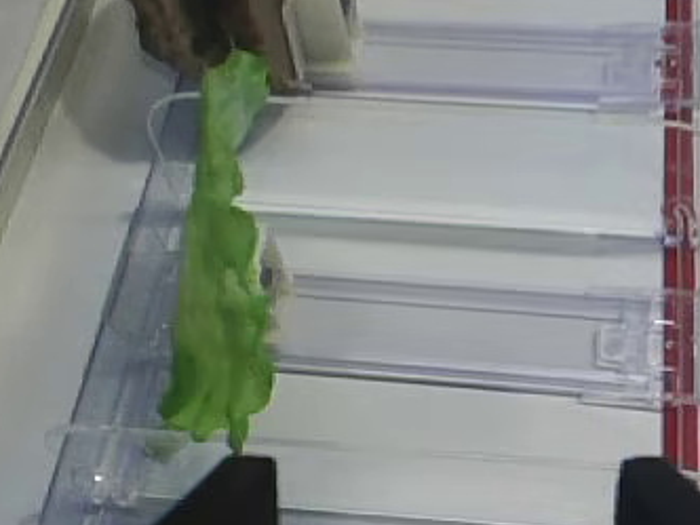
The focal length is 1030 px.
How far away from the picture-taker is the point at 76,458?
1.052 feet

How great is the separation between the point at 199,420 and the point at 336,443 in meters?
0.063

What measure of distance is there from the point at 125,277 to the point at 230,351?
11.5 cm

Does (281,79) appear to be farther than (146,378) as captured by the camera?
Yes

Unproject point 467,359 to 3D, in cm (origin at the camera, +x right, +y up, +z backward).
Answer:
(3.7, -3.1, -32.2)

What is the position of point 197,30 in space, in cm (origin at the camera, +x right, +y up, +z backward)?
(-4.8, 7.4, -34.1)

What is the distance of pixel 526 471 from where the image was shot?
0.985 feet

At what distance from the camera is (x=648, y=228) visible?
34.0 centimetres

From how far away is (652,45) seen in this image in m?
0.384

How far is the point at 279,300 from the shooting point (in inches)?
13.32

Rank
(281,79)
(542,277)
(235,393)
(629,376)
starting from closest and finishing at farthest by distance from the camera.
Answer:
(235,393) < (629,376) < (542,277) < (281,79)

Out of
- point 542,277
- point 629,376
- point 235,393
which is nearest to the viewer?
point 235,393

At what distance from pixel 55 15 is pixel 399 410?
214 millimetres

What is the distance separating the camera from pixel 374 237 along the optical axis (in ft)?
1.151

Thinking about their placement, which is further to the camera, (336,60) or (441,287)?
(336,60)

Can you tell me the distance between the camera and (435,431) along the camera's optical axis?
311 mm

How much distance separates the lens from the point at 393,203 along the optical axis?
1.174 ft

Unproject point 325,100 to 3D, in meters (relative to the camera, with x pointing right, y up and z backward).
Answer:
(-0.009, 0.060, -0.386)

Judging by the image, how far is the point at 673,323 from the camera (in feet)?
1.048

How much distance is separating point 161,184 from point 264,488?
275 mm

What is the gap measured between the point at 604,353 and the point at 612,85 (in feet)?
0.367

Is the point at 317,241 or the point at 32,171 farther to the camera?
the point at 32,171

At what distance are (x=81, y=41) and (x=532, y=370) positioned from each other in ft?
0.729
